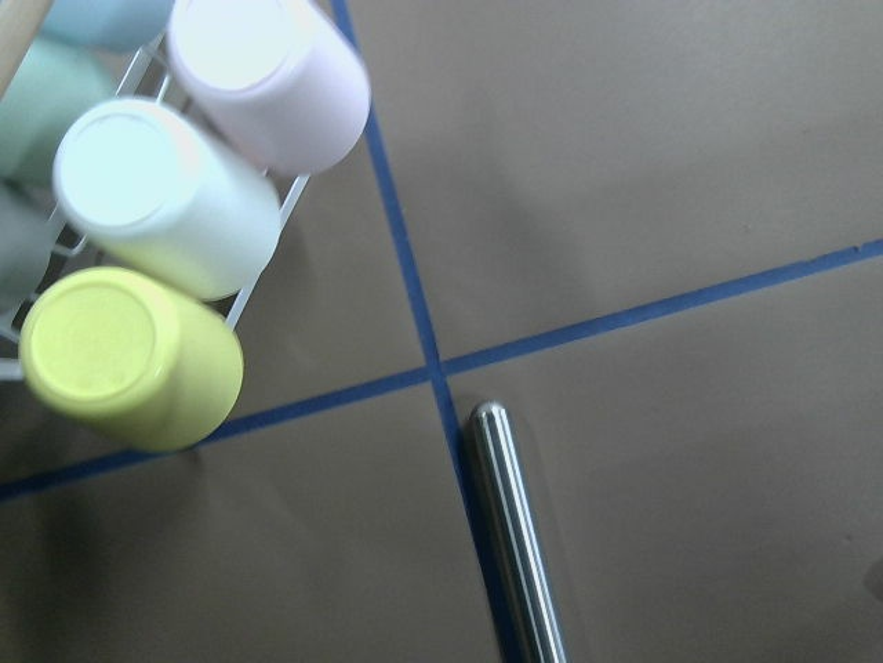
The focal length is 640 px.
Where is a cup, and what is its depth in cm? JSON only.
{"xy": [124, 355], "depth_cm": 23.6}
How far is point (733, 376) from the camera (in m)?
0.382
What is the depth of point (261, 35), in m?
0.245
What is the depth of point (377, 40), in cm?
40.8
